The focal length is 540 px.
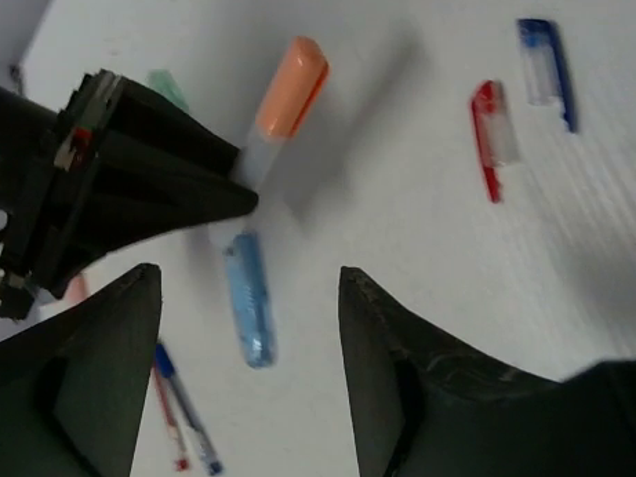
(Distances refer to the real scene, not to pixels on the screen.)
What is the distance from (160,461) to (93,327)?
393mm

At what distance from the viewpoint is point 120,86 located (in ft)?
0.846

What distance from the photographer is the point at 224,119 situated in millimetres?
373

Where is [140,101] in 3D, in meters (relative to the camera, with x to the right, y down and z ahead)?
(-0.088, -0.068, 0.260)

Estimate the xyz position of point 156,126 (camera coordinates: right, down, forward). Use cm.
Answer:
(-8.1, -5.7, 26.5)

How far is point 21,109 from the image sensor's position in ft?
0.786

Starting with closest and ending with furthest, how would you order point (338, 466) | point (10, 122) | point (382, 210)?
point (10, 122), point (382, 210), point (338, 466)

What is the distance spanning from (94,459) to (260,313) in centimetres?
24.5

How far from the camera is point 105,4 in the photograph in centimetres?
50.7

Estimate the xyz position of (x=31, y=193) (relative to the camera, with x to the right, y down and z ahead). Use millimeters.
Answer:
(-128, -20, 229)

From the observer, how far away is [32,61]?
2.177 feet

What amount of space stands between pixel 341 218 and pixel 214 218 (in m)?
0.072

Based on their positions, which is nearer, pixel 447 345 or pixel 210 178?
pixel 447 345

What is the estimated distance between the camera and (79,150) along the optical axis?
0.228m

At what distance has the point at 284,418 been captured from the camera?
333mm

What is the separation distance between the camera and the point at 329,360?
0.307m

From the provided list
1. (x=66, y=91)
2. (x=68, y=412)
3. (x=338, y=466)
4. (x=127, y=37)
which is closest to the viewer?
(x=68, y=412)

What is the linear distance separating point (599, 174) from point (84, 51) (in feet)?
1.688

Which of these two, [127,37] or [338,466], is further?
[127,37]

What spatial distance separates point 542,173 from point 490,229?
0.032m

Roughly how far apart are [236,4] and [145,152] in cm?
17.6

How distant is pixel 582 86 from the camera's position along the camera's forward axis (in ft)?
0.698

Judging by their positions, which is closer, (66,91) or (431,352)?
(431,352)
